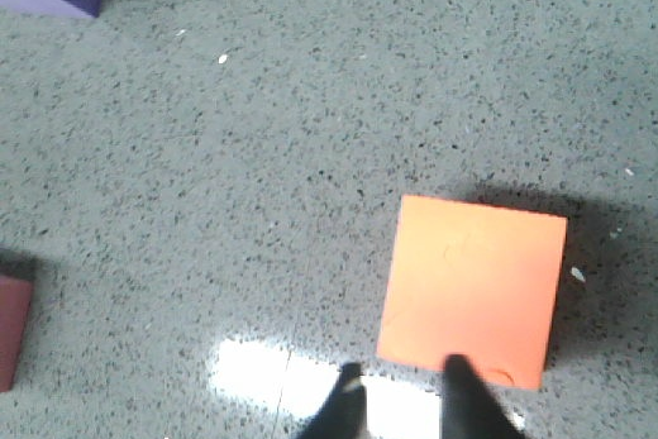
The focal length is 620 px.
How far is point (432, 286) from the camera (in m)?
0.22
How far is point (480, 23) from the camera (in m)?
0.29
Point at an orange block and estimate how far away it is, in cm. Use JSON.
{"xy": [473, 278], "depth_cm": 21.8}
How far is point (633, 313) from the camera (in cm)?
26.1
